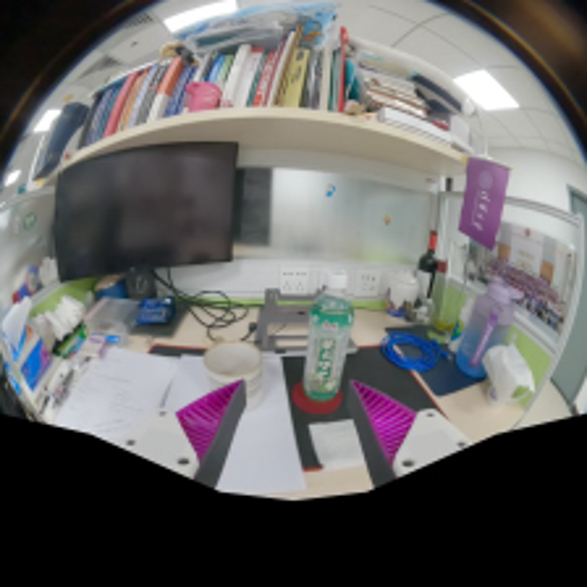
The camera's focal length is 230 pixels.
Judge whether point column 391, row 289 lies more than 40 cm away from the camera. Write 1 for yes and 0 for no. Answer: 1
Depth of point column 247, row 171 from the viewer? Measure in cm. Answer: 57.1
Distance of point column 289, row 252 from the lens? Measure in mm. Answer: 672
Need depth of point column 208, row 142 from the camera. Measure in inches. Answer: 17.4
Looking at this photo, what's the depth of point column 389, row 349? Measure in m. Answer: 0.491
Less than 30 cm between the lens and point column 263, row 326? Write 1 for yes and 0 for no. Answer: 0
